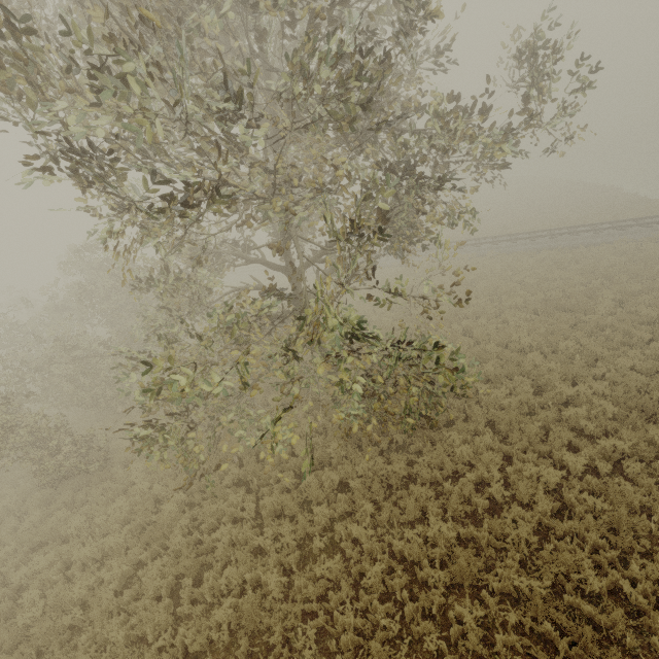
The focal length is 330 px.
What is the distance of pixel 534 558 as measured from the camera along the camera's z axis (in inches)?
247

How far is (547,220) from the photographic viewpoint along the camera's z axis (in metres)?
28.4

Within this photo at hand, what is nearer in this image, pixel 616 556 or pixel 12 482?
pixel 616 556

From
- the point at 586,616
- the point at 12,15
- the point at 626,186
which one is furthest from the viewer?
the point at 626,186

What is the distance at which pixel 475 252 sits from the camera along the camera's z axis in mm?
24078

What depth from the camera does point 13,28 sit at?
3.13 m

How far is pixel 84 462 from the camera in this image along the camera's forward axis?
37.1ft

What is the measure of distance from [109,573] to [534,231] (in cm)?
2997

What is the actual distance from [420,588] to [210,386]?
6.03 m

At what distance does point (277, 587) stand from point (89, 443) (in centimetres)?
951

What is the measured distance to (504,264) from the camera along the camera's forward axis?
72.4ft

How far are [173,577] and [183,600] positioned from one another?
0.59 metres

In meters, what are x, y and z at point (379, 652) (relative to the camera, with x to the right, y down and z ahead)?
(0.87, 5.63, 5.74)

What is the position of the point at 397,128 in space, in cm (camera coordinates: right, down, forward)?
(175, -515, 842)

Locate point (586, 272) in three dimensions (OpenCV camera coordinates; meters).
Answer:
(13.72, -3.05, 17.59)

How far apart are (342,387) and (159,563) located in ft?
23.0

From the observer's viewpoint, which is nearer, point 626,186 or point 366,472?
point 366,472

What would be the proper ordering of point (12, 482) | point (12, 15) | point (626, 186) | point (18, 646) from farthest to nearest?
point (626, 186) > point (12, 482) > point (18, 646) > point (12, 15)

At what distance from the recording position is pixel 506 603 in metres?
6.15

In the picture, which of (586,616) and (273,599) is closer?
(586,616)

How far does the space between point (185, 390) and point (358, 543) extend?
602 cm

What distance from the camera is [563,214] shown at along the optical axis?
2866 cm
